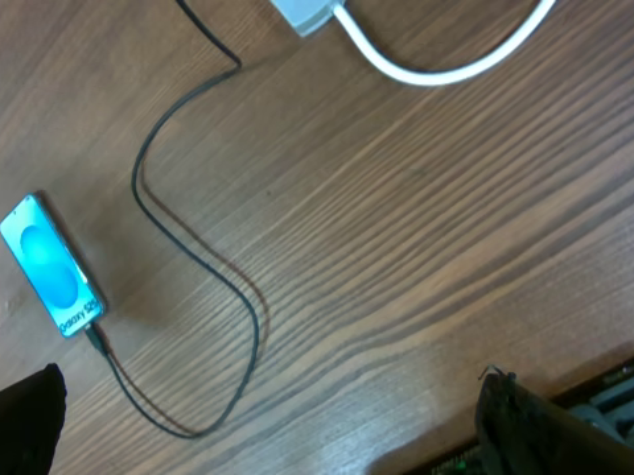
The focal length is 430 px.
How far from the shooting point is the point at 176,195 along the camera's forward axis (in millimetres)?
375

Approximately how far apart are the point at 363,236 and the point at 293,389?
14.9 cm

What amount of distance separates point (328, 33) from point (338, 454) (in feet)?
1.137

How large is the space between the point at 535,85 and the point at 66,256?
42.6 centimetres

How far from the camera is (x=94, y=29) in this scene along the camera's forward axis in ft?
1.217

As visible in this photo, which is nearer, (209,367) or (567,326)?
(567,326)

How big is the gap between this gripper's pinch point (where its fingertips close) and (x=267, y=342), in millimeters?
288

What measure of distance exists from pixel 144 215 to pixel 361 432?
0.271 m

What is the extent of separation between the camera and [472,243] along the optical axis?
32.4cm

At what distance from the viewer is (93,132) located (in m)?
0.387

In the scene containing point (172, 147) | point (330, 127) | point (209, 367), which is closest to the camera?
point (330, 127)

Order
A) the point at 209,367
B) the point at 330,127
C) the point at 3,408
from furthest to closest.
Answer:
the point at 209,367, the point at 330,127, the point at 3,408

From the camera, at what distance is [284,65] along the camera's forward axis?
33.6 centimetres

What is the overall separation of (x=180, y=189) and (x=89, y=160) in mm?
104

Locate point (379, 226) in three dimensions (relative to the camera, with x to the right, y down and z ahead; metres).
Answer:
(0.047, -0.009, 0.337)

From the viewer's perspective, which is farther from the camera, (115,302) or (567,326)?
(115,302)

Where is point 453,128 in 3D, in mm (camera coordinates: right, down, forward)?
(96, -77, 315)

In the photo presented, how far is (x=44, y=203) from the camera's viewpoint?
41.3cm

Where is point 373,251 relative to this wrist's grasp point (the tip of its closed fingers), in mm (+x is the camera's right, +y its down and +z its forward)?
(53, -24, 247)

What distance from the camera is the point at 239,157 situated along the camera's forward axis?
35.6cm

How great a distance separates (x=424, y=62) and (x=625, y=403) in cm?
26.4

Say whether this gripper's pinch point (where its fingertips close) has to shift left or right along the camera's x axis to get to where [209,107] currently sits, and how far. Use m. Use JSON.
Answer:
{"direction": "left", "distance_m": 0.081}

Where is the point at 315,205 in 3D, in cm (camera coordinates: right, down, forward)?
(-0.2, -2.6, 34.6)

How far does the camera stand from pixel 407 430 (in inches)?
14.03

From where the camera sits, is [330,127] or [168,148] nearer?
[330,127]

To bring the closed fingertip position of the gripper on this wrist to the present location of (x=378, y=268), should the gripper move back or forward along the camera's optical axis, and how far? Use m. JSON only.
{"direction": "forward", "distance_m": 0.248}

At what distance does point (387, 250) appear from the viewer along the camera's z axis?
339 mm
